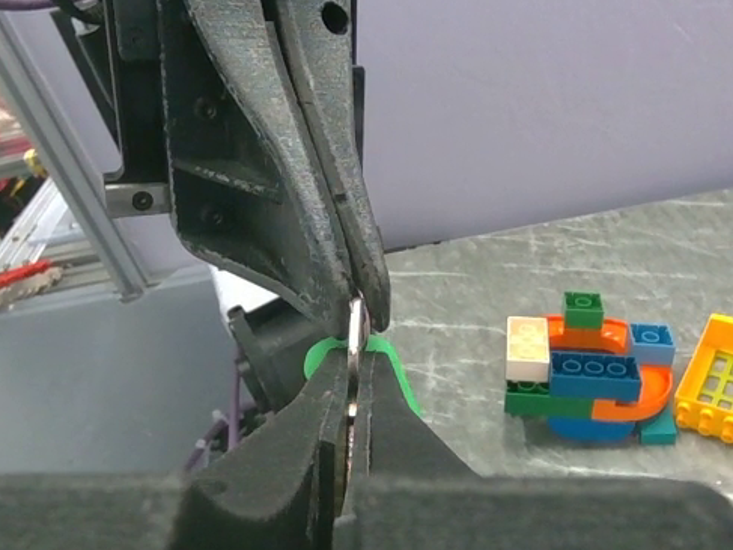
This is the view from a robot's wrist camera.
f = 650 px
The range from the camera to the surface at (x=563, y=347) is 55 cm.
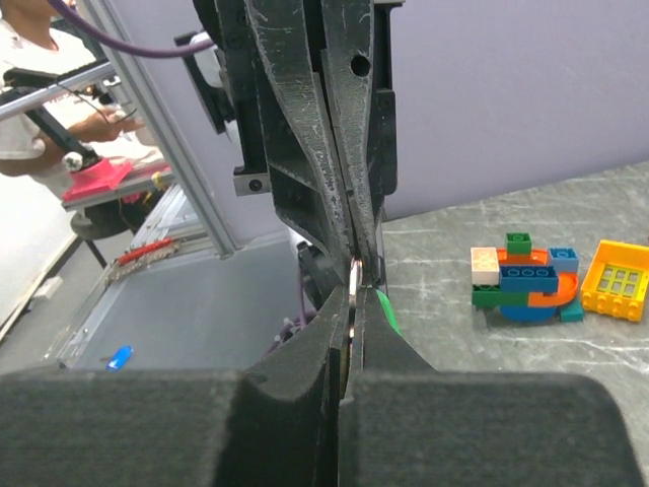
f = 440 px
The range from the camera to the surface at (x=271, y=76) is 16 cm.
